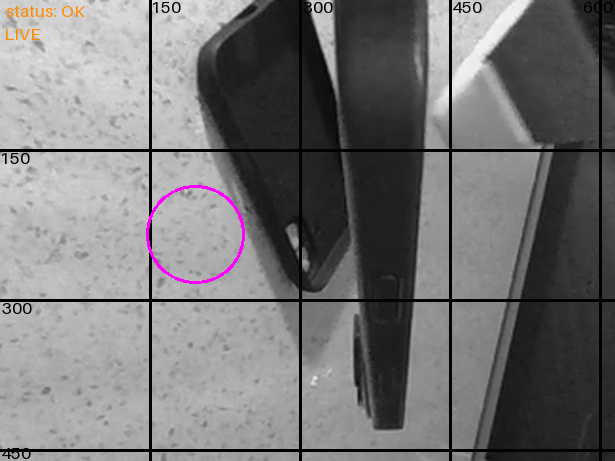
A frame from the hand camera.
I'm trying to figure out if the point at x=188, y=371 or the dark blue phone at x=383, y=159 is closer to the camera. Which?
Between the point at x=188, y=371 and the dark blue phone at x=383, y=159, the lens is nearest to the dark blue phone at x=383, y=159.
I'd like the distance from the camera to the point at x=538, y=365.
The distance from the camera to the point at x=538, y=365 is 75.1 centimetres.
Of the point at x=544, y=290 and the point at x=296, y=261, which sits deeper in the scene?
Between the point at x=544, y=290 and the point at x=296, y=261, the more distant from the lens is the point at x=544, y=290.
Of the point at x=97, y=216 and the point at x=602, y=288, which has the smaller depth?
Between the point at x=97, y=216 and the point at x=602, y=288, the one that comes first in depth is the point at x=97, y=216.
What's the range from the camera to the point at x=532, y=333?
The estimated depth of the point at x=532, y=333 from the camera is 75.8 centimetres.
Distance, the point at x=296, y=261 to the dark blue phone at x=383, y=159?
The segment joining the point at x=296, y=261 and the dark blue phone at x=383, y=159 has a length of 31.8 centimetres.
